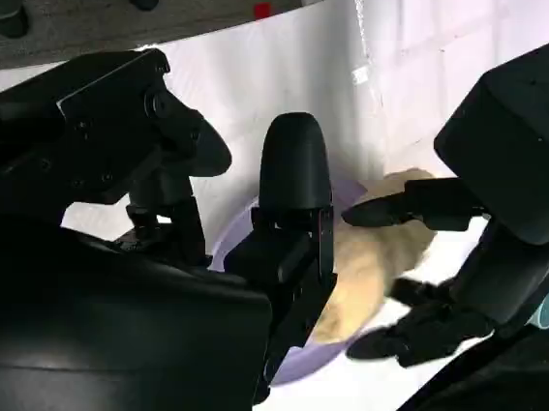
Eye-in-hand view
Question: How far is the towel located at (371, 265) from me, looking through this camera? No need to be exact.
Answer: Around 25 centimetres

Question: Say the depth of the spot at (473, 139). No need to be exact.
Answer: Around 15 centimetres

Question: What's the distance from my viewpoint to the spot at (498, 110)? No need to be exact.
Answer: Around 14 centimetres

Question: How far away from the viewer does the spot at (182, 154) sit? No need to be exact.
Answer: Around 12 centimetres

